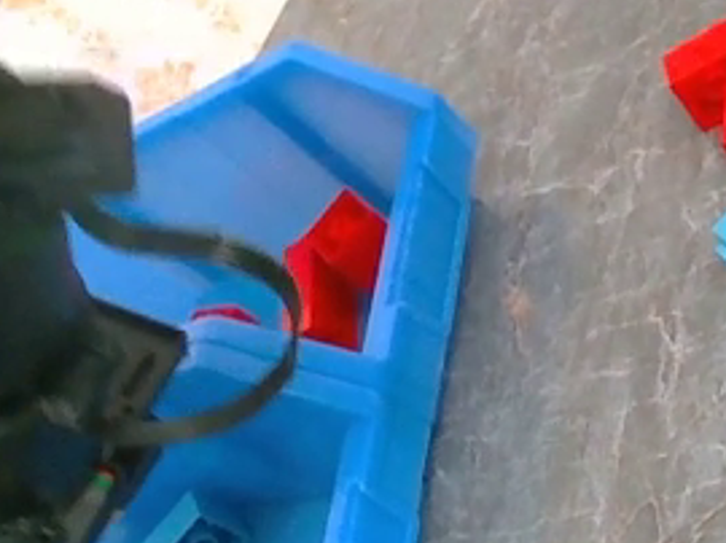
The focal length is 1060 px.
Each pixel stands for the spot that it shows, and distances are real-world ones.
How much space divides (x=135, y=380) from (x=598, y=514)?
17.5 cm

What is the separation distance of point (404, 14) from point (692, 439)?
0.39 m

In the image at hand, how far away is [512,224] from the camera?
1.608 feet

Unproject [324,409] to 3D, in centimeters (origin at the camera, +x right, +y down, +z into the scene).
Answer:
(-1.4, 5.2, 39.9)

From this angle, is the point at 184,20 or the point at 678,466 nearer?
the point at 678,466

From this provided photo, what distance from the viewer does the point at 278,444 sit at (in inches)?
17.15

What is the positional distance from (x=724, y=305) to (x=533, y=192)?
133mm

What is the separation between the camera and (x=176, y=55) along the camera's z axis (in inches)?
29.57

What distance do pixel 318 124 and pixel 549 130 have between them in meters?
0.11

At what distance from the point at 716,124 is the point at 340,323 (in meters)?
0.20

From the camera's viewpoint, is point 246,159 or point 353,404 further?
point 246,159

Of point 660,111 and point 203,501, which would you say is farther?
point 203,501

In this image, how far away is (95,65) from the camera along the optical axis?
717mm

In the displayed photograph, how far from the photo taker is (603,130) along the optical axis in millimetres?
481

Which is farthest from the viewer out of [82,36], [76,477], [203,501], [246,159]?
[82,36]

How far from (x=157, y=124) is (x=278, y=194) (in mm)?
67

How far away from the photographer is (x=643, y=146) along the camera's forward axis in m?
0.46

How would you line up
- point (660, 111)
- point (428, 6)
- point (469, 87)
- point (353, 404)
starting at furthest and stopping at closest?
1. point (428, 6)
2. point (469, 87)
3. point (660, 111)
4. point (353, 404)

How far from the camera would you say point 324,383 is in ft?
1.31

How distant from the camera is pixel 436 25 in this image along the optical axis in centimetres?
63.0

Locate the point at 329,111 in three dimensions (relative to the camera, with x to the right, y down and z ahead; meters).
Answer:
(-0.014, -0.072, 0.493)

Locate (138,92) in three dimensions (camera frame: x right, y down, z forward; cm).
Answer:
(-14.6, -11.7, 73.6)

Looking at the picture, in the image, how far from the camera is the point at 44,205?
0.715 ft
